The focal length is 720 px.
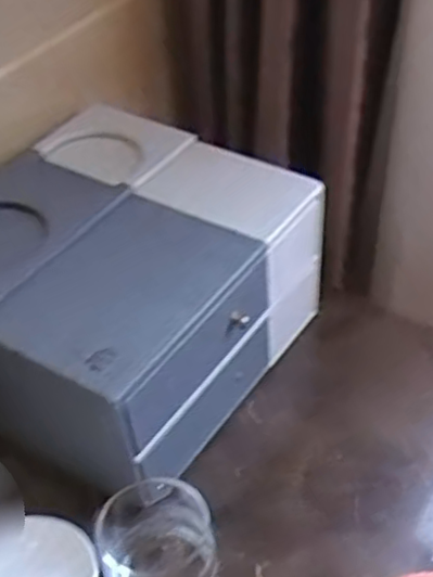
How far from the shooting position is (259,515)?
1.636ft

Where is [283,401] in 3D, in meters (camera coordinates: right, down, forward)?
(0.056, 0.093, 0.587)

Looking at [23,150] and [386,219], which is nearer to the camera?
[23,150]

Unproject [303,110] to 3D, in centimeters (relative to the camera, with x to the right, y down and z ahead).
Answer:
(8.4, -16.6, 73.7)

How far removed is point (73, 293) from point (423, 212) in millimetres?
398

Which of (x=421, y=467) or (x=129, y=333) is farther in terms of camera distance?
(x=421, y=467)

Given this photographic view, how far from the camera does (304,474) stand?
20.71 inches

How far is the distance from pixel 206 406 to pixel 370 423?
13.9cm

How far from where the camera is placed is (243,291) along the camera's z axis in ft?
1.683

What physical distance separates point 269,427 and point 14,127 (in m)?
0.312

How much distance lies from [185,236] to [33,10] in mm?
226

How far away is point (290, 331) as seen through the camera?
0.624 metres

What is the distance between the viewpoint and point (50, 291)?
1.605ft

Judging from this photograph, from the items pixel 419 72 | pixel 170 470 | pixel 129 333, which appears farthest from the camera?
pixel 419 72

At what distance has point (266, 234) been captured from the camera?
52.8cm

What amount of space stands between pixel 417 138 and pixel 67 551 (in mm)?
491

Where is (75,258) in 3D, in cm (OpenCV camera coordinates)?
(-9.7, -1.8, 51.5)

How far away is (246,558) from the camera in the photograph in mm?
473

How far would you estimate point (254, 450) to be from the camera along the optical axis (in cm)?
54.6

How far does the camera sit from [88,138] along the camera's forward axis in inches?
24.06

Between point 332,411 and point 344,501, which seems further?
point 332,411

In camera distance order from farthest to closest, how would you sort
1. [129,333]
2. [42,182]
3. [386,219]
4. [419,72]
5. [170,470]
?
1. [386,219]
2. [419,72]
3. [42,182]
4. [170,470]
5. [129,333]

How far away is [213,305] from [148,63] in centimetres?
36.5
